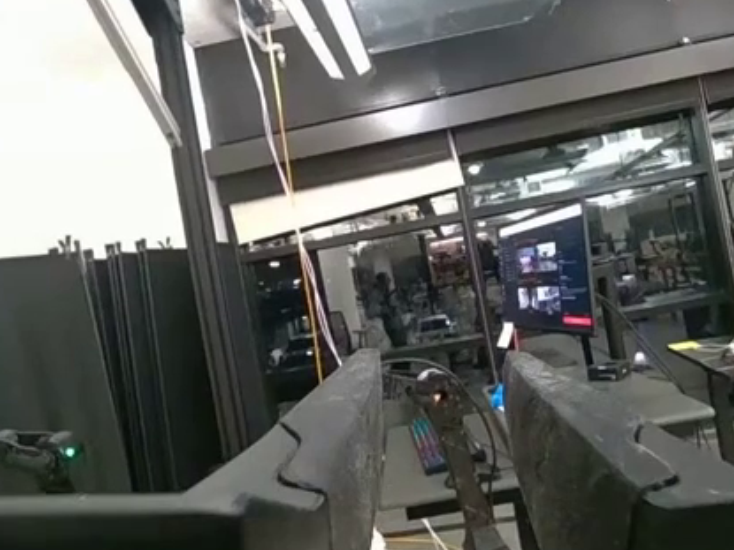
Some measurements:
Answer this for the image: the spot at pixel (501,343) closer to the camera than the spot at pixel (655,43)?
Answer: Yes.
Q: distance between the spot at pixel (66,122) and the spot at pixel (577,271) in meters?
Answer: 2.61 m.
does the spot at pixel (340,128) sit closer to the lens than the spot at pixel (78,292) does
Answer: No.
Check the photo: how much farther is the spot at pixel (66,122) than the spot at pixel (577,271) in meters?
Answer: 1.56 m.
